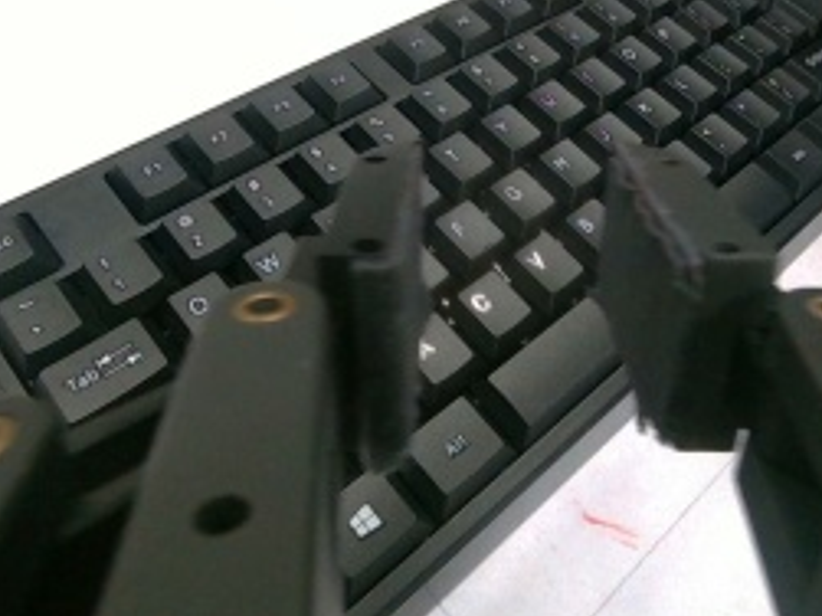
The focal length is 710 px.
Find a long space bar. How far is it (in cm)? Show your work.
Pixel: (558, 368)
Edges: (529, 344), (577, 402)
Size in pixels = √((577 - 529)² + (402 - 344)²) = 75 px
True size ≈ 1.7 cm
Distance = focal length × true size / size in pixels = 710 × 1.7 / 75 = 16.1 cm
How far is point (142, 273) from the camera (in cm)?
15.8
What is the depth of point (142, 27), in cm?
23.1
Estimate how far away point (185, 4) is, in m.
0.241
